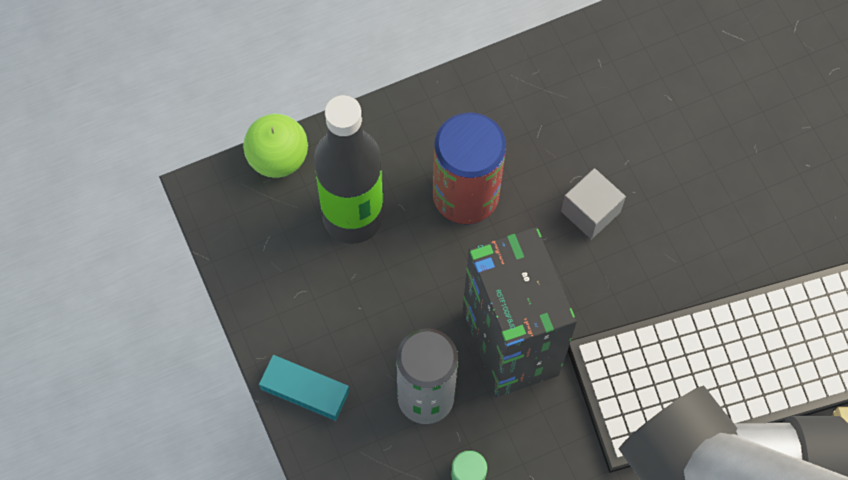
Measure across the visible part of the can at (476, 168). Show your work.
True size ≈ 6.3 cm
Opposite edges: (434, 167), (502, 169)
Size in the image = √((502 − 434)² + (169 − 167)²) = 68 px
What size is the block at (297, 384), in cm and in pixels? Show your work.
True size ≈ 7.9 cm
Opposite edges: (265, 371), (343, 403)
Size in the image = √((343 − 265)² + (403 − 371)²) = 84 px
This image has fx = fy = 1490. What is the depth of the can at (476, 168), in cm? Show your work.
Distance from the camera = focal length × true size ÷ size in the image = 1490 × 6.3 ÷ 68 = 138.0 cm
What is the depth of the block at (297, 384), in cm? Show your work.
Distance from the camera = focal length × true size ÷ size in the image = 1490 × 7.9 ÷ 84 = 140.1 cm
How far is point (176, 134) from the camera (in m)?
2.165
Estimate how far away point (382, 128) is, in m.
1.505
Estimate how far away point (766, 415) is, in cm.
138.4
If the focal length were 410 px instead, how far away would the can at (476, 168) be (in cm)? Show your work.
Distance from the camera = focal length × true size ÷ size in the image = 410 × 6.3 ÷ 68 = 38.0 cm
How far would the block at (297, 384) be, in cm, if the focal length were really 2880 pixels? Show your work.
Distance from the camera = focal length × true size ÷ size in the image = 2880 × 7.9 ÷ 84 = 270.9 cm
